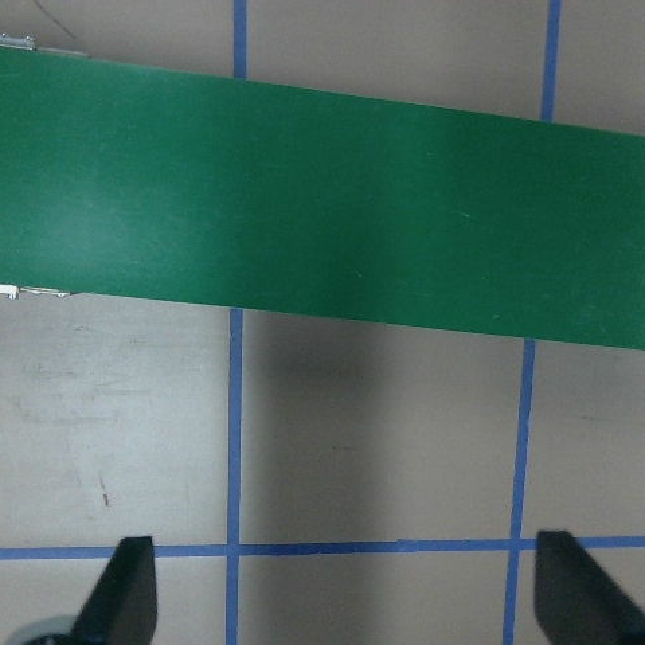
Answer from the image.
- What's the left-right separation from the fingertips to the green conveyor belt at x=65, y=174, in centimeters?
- 16.0 centimeters left.
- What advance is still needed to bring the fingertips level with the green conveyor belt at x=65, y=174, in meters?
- ~0.259 meters.
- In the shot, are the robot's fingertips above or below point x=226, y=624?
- Above.
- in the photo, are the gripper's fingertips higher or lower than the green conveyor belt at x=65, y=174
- Lower.
